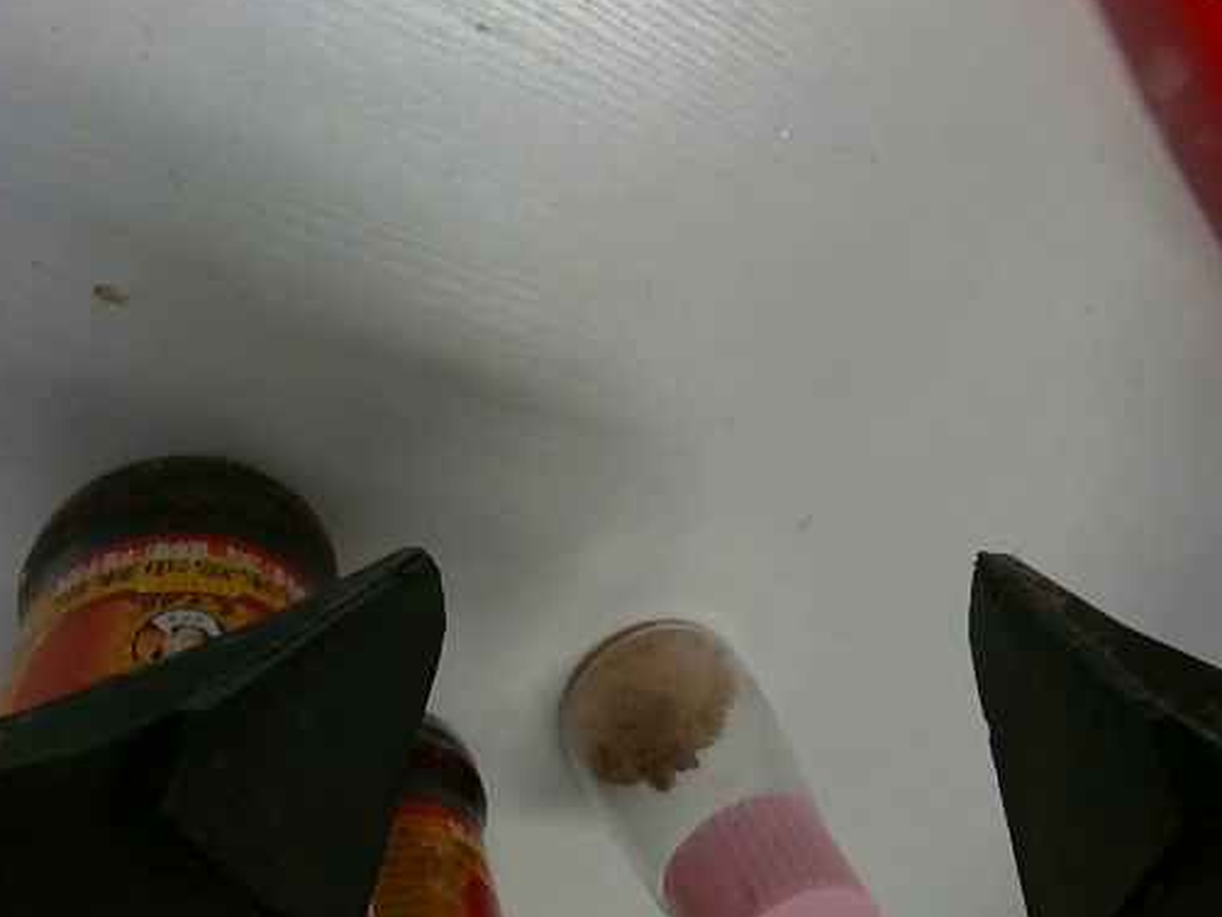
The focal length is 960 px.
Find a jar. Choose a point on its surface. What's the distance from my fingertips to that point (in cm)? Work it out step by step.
Where the fingertips would meet: at (700, 572), depth ~ 14.9 cm
Jar: at (674, 742), depth ~ 26.7 cm
Forward = object depth - fingertip depth = 26.7 - 14.9 = 11.8 cm
Right of the fingertips ~ -1.2 cm
Down from the fingertips ~ 6.1 cm
Distance = sqrt(forward**2 + right**2 + down**2) = sqrt(11.8**2 + (-1.2)**2 + 6.1**2) = 13.3 cm
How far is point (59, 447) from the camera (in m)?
0.22
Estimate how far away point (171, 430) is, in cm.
22.5
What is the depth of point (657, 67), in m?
0.24
